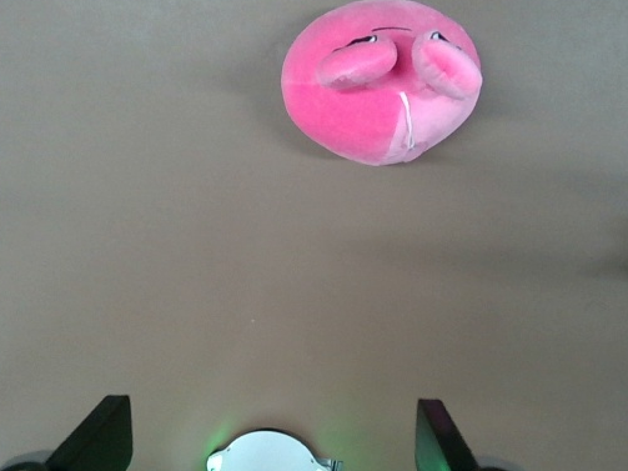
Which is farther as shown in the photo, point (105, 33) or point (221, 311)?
point (221, 311)

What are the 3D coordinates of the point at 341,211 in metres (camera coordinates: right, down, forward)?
(0.032, -0.028, 0.574)

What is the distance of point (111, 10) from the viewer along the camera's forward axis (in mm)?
515

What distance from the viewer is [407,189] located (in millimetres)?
561

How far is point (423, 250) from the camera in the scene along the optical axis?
0.584 meters

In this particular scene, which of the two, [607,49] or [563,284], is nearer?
[607,49]

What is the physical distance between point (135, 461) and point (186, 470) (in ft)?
0.263

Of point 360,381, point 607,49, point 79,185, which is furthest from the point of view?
point 360,381

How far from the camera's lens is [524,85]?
0.517 m

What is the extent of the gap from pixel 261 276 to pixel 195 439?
28.8 cm

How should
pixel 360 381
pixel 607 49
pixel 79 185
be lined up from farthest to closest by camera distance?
pixel 360 381 > pixel 79 185 > pixel 607 49

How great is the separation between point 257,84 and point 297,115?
92 millimetres

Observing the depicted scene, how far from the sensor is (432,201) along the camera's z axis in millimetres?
564

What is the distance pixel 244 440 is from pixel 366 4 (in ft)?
1.893

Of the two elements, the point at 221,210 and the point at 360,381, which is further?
the point at 360,381

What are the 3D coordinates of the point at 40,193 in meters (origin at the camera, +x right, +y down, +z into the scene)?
(-0.338, -0.052, 0.588)

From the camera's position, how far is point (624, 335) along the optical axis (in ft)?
1.985

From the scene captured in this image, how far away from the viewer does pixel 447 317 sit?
61.2 centimetres

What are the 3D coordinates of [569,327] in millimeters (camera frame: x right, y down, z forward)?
(320, 116, 606)

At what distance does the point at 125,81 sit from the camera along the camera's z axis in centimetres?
53.8

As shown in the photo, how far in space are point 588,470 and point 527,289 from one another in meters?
0.305

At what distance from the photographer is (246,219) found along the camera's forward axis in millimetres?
584

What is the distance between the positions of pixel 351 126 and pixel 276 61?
15.0 centimetres
